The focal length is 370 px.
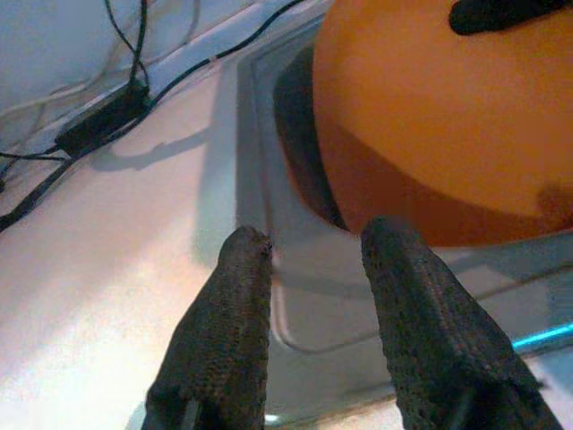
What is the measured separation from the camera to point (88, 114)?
18.94 inches

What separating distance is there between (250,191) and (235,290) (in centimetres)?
16.7

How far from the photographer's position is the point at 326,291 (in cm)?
14.9

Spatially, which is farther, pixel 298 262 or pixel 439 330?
pixel 298 262

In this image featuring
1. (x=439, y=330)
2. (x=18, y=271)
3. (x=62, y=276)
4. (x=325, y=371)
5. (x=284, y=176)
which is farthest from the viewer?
(x=18, y=271)

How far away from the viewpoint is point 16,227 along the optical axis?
15.86 inches

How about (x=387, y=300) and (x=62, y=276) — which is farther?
(x=62, y=276)

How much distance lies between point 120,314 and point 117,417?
6.4 centimetres

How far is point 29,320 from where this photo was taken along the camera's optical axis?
25.6 cm

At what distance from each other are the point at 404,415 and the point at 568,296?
0.076 metres

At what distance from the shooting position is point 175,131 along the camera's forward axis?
1.259ft

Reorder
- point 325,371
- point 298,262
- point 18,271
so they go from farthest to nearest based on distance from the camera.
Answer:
1. point 18,271
2. point 298,262
3. point 325,371

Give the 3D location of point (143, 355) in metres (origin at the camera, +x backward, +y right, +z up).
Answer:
(-0.181, -0.074, -0.070)

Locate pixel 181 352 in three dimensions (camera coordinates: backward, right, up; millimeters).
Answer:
(-61, -18, -23)

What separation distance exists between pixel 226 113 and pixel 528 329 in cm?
31.6

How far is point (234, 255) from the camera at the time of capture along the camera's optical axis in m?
0.085

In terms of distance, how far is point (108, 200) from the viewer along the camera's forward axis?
13.45 inches

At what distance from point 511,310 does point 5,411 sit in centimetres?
26.0

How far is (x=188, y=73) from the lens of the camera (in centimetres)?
47.7

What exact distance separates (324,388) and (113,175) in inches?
13.40

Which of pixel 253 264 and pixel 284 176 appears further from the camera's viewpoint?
pixel 284 176

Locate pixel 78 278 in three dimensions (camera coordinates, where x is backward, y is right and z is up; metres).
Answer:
(-0.265, -0.157, -0.046)

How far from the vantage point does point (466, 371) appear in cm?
5.5
